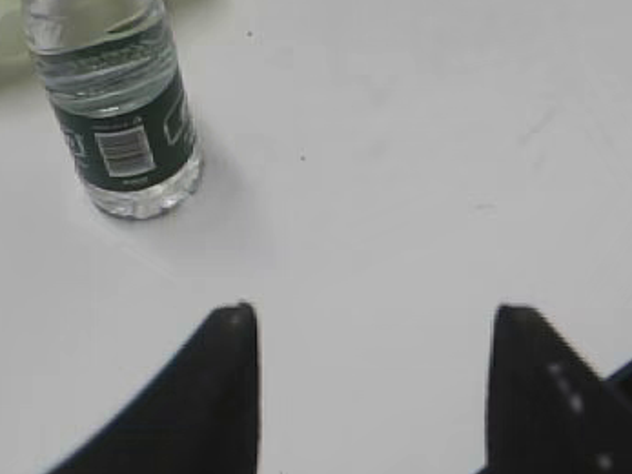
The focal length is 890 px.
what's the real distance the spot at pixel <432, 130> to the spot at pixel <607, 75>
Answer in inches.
Around 4.1 in.

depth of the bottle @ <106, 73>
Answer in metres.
Around 0.362 m.

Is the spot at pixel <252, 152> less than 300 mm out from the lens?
No.

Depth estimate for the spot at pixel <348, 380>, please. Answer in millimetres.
Around 386 mm.

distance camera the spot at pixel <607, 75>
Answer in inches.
Around 18.9 in.

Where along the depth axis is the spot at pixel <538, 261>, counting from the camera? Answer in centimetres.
Around 41.3 cm.

